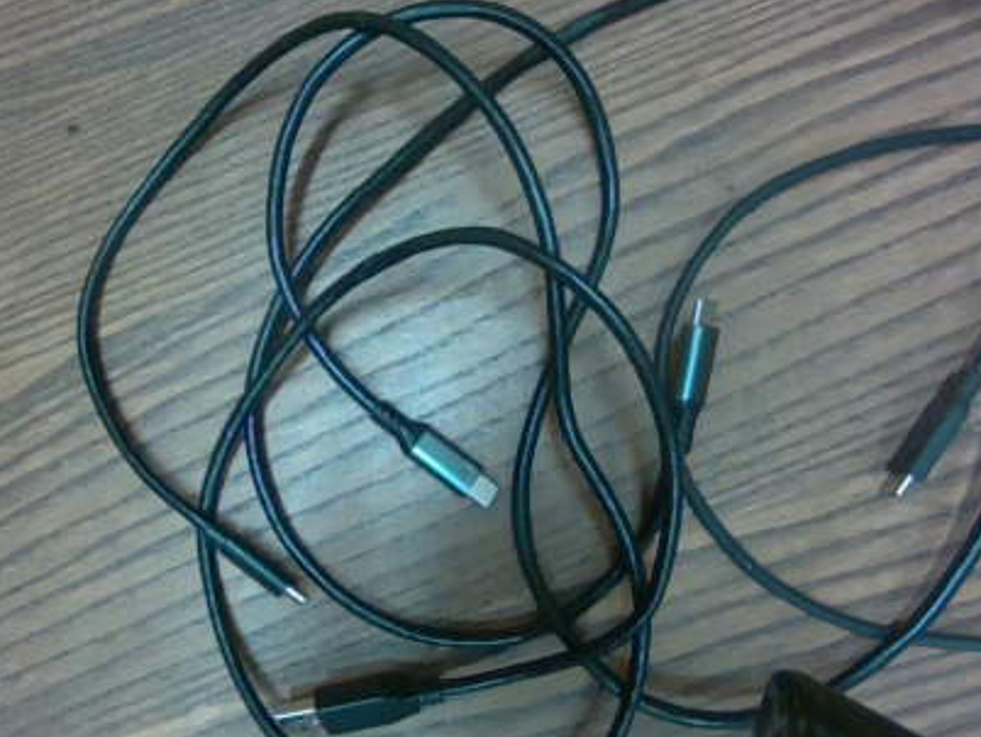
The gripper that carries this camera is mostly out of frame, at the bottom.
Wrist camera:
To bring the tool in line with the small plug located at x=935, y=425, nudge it right.
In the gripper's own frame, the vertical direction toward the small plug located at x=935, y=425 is down.
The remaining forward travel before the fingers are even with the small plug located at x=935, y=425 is 5.0 inches.
